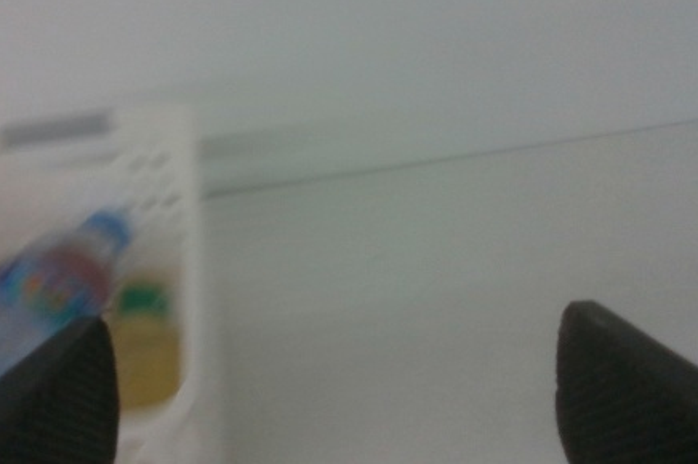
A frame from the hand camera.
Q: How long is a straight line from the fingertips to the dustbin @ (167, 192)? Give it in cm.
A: 38.8 cm
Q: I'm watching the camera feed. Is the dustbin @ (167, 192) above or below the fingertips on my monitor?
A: above
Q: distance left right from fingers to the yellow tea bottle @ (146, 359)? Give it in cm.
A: left 10.4 cm
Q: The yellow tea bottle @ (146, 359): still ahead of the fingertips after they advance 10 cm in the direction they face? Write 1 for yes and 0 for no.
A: 1
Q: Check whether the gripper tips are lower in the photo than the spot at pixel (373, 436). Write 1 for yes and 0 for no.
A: 0
